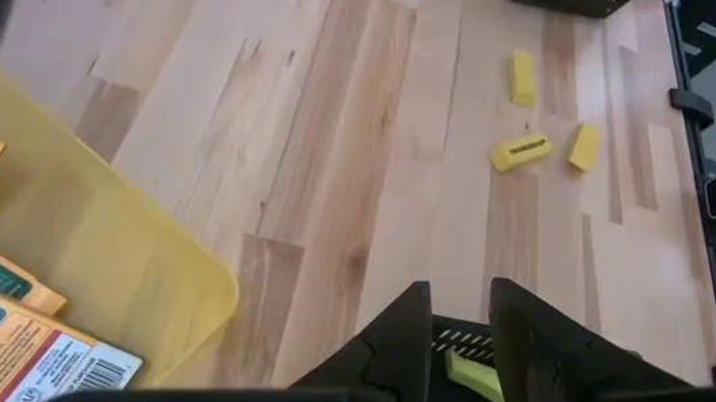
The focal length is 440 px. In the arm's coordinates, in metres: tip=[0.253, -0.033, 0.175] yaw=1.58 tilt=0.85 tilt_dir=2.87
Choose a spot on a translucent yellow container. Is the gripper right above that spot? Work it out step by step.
Translucent yellow container: at (80, 230)
Spot straight below the gripper: (351, 379)
Gap right in the image ~ -0.168 m
Gap up in the image ~ 0.079 m
Image right, in the arm's axes = (cos(yaw), sin(yaw)) = (cos(1.58), sin(1.58)) = (-0.009, 1.000)
Image up, in the arm's axes = (-sin(yaw), cos(yaw)) = (-1.000, -0.009)
Move = gap right * image right + gap up * image up = -0.168 * (-0.009, 1.000) + 0.079 * (-1.000, -0.009) = (-0.077, -0.169) m
New position = tip + move = (0.253, -0.033) + (-0.077, -0.169) = (0.176, -0.202) m
Length of the move = sqrt((-0.077)**2 + (-0.169)**2) = 0.186 m
Lined up (within 0.02 m)? 0.186 >= 0.02, so no
